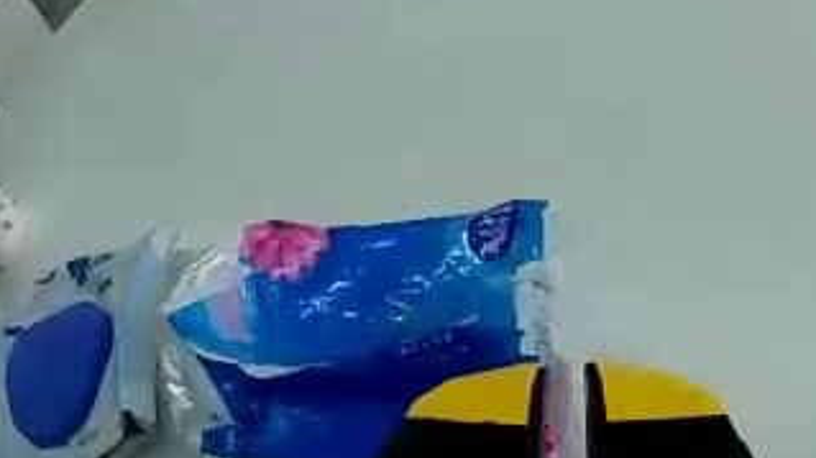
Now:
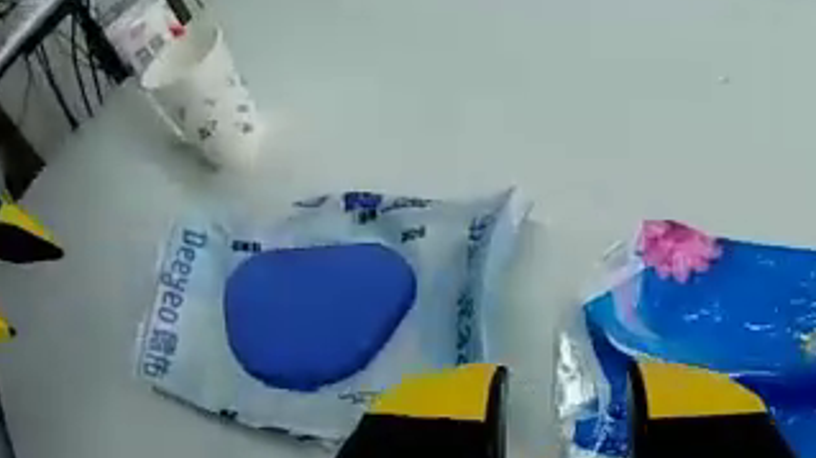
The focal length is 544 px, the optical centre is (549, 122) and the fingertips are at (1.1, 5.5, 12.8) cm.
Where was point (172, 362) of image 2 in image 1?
out of view
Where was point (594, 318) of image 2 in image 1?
[185, 332]
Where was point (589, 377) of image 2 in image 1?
[197, 389]
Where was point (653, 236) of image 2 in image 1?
[258, 240]
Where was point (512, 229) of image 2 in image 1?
[159, 262]
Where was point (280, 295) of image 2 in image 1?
[31, 367]
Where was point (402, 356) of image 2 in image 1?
[112, 394]
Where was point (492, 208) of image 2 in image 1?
[139, 249]
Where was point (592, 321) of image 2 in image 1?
[183, 335]
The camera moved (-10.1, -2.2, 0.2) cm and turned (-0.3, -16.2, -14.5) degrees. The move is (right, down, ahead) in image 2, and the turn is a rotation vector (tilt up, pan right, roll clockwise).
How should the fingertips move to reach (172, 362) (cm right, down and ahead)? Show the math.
In image 1: out of view, so can't triangulate
Depth by eye ≈ 20.4 cm
Right of the camera ≈ -19.0 cm
Down from the camera ≈ 12.1 cm
Offset = (right, down, depth) - fingertips = (-19.0, 12.1, 20.4) - (1.1, 5.5, 12.8) = (-20.1, 6.6, 7.6) cm
Would closing now pinch that exact spot? no
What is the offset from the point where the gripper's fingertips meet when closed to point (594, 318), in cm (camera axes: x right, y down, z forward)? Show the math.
In image 1: (185, 332)
Lens distortion: too large to triangulate
Depth by eye ≈ 16.6 cm
Right of the camera ≈ 1.4 cm
Down from the camera ≈ 6.3 cm
Offset = (right, down, depth) - fingertips = (1.4, 6.3, 16.6) - (1.1, 5.5, 12.8) = (0.3, 0.8, 3.8) cm
Would closing now pinch that exact spot? no
